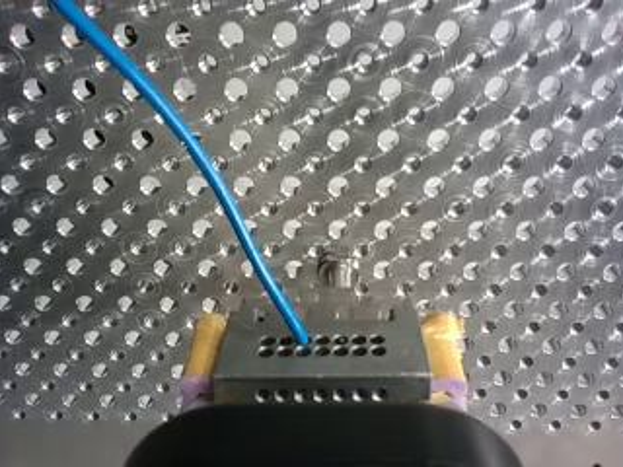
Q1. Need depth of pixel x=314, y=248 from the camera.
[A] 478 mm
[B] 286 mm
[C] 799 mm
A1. B

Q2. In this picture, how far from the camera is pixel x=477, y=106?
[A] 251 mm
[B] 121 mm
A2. A

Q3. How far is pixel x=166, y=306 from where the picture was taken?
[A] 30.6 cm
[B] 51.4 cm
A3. A

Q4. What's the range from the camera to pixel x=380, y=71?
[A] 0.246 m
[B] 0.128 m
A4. A

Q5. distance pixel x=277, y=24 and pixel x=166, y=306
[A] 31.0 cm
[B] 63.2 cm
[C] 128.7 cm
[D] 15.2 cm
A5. D

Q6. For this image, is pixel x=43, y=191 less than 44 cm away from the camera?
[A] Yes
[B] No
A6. A

